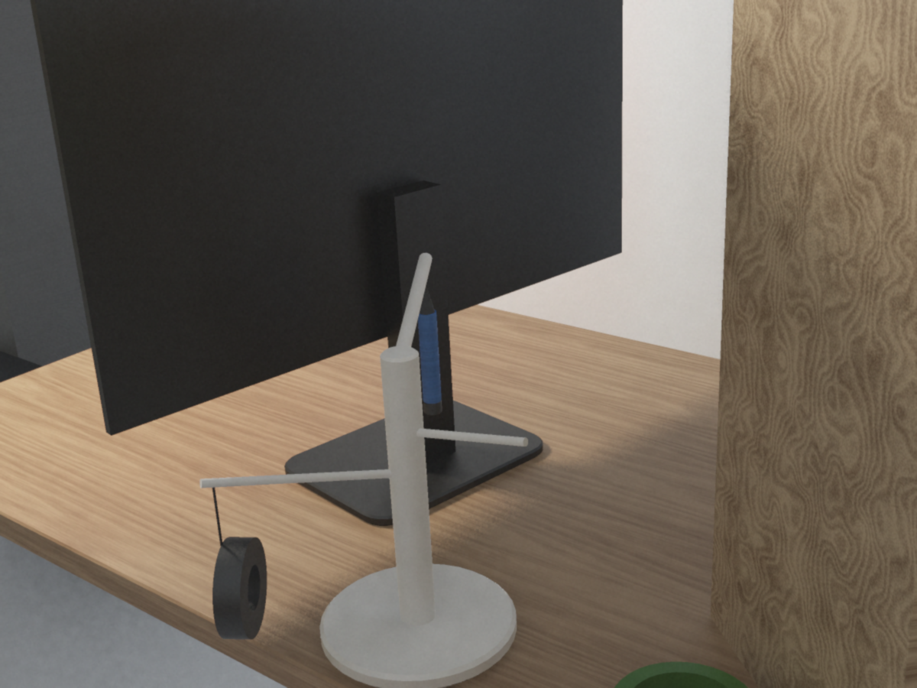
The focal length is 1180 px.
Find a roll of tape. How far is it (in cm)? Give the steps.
Position in the image: (239, 588)
Opposite edges: (239, 537), (239, 638)
Size in pixels = 638 - 537 = 101 px
Real size ≈ 6.9 cm
Distance from the camera = focal length * real size / size in pixels = 1180 * 6.9 / 101 = 80.6 cm
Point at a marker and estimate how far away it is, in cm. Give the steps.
Position in the image: (429, 356)
Opposite edges: (425, 287), (433, 415)
Size in pixels = sqrt((433 - 425)^2 + (415 - 287)^2) = 128 px
Real size ≈ 11.0 cm
Distance from the camera = focal length * real size / size in pixels = 1180 * 11.0 / 128 = 101.4 cm
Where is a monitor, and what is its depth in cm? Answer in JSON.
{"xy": [325, 192], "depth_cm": 101.7}
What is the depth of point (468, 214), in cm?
113.8
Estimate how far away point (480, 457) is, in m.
1.16
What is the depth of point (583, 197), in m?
1.24
